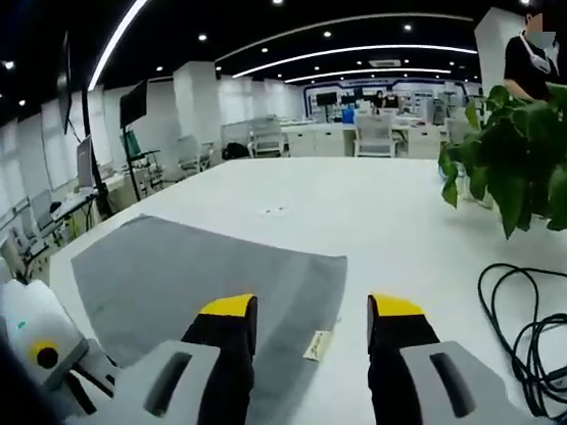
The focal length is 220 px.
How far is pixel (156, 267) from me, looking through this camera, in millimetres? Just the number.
375

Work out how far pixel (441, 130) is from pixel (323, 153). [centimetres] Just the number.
153.0

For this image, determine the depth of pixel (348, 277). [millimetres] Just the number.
292

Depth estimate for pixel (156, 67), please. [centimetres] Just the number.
341.5

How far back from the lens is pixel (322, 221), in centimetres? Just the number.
45.5

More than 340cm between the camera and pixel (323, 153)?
no

